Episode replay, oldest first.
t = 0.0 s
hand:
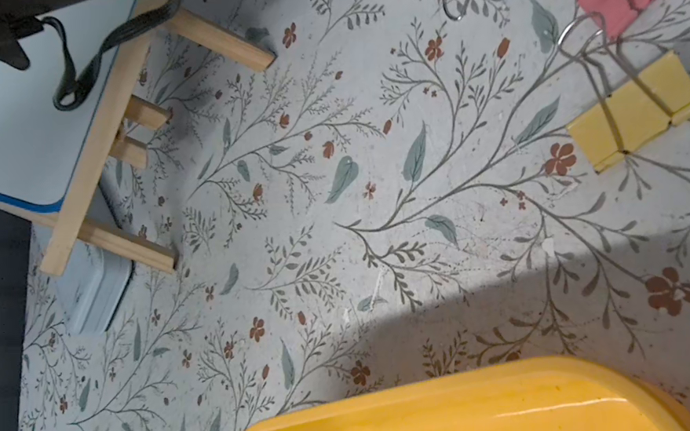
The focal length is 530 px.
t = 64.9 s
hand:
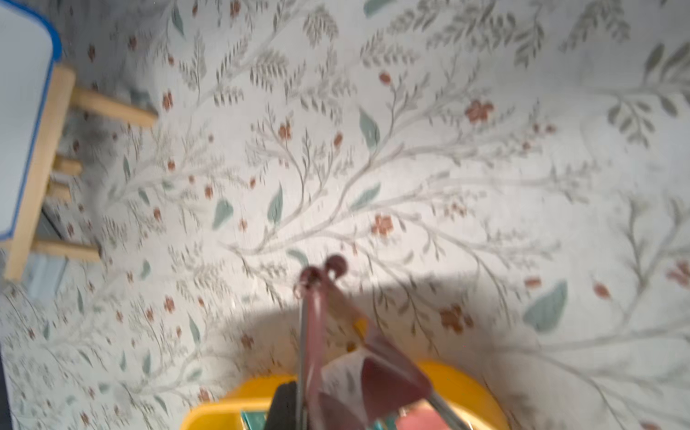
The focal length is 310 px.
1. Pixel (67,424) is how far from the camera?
39.3 cm
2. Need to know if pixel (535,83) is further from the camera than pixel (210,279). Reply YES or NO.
NO
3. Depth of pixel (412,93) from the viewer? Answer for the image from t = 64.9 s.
21.9 cm
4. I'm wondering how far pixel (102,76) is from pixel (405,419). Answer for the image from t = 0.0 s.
28.5 cm
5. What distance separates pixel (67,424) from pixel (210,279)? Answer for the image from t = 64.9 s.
37.1 cm
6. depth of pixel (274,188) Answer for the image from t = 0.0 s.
40.1 cm
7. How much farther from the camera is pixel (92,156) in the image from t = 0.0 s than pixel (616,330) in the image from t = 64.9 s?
21.3 cm
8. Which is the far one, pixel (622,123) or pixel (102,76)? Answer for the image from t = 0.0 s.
pixel (102,76)
